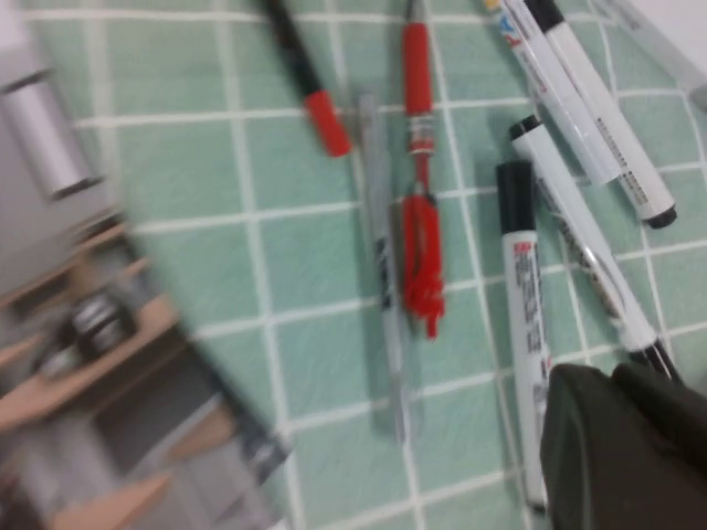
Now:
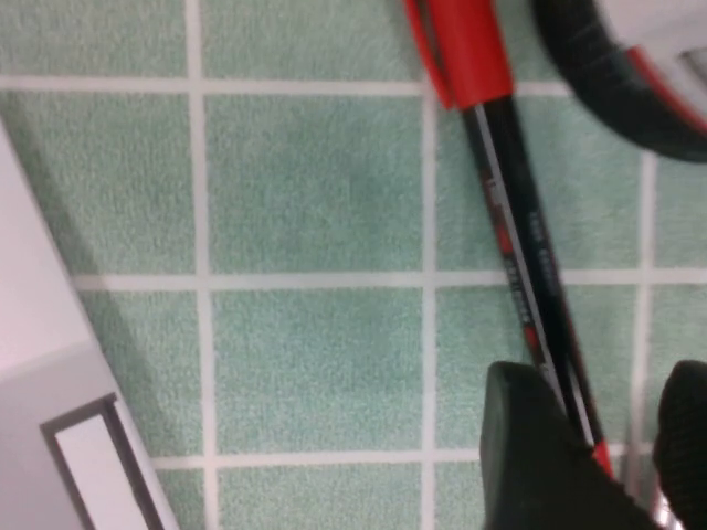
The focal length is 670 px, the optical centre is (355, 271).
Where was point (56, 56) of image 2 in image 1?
out of view
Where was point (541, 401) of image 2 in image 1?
on the gripper
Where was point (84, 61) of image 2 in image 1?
out of view
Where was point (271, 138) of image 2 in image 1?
out of view
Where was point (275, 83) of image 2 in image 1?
out of view
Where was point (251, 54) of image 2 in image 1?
out of view
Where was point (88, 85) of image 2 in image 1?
out of view
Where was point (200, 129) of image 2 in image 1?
out of view
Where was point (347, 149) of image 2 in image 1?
out of view
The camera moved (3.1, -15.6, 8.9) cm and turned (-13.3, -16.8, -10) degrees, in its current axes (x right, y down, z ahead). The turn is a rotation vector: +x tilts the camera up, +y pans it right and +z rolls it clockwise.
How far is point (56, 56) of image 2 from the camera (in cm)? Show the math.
In image 1: out of view, so can't triangulate
Estimated depth ≈ 15.5 cm
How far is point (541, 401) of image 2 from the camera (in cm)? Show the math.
In image 1: it moves with the camera, so can't triangulate
Estimated depth ≈ 9.7 cm
